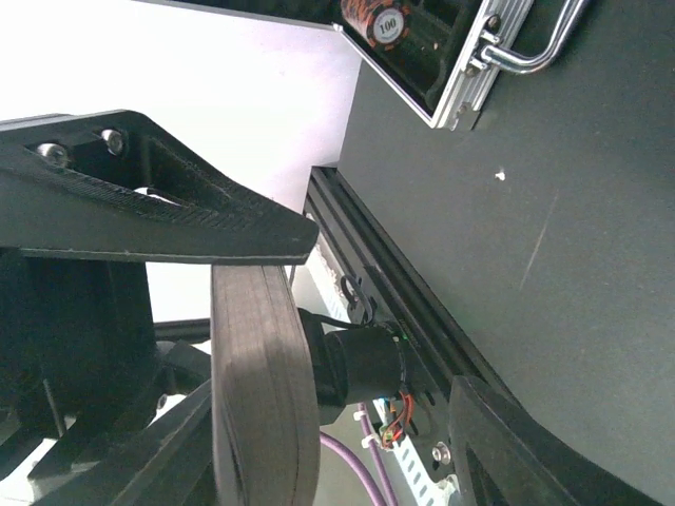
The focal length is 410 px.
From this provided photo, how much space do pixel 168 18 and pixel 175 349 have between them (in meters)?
0.392

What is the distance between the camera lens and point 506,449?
0.211 feet

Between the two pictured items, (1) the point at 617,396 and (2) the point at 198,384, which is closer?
(2) the point at 198,384

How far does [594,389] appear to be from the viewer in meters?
0.210

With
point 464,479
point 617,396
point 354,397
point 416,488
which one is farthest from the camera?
point 416,488

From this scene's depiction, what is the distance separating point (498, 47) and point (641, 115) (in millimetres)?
86

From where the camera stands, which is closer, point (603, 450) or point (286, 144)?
point (603, 450)

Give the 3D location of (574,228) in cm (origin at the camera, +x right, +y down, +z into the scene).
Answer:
(12.9, -1.4, 21.9)

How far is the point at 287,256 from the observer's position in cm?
9.8

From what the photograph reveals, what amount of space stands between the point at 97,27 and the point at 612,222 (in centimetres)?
47.2

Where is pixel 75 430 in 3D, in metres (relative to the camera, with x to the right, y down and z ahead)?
(-0.081, 0.056, 0.129)

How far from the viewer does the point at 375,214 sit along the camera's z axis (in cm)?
42.2

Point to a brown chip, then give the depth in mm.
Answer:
[385, 21], 338 mm

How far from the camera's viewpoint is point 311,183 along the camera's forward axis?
1.934 feet

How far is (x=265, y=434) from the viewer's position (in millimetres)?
69

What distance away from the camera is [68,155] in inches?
4.01

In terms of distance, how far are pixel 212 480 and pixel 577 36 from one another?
25.7 centimetres

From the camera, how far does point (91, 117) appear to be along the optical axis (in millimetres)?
112
